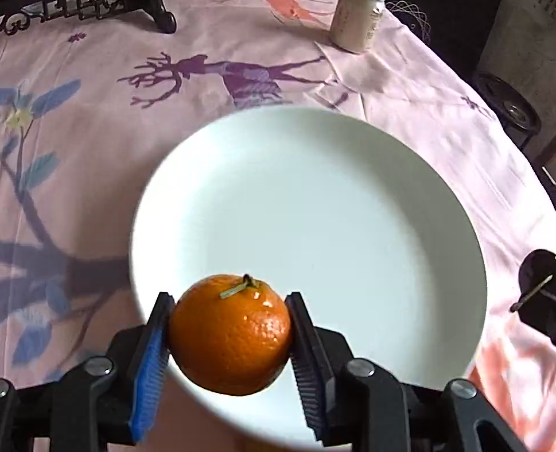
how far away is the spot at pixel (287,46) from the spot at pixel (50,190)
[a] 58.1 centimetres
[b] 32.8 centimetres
b

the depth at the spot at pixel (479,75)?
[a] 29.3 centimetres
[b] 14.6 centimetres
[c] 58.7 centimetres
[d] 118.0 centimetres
d

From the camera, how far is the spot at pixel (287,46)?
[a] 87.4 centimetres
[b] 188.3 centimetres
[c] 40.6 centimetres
c

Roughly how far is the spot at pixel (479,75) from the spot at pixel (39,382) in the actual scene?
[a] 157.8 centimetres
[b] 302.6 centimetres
a

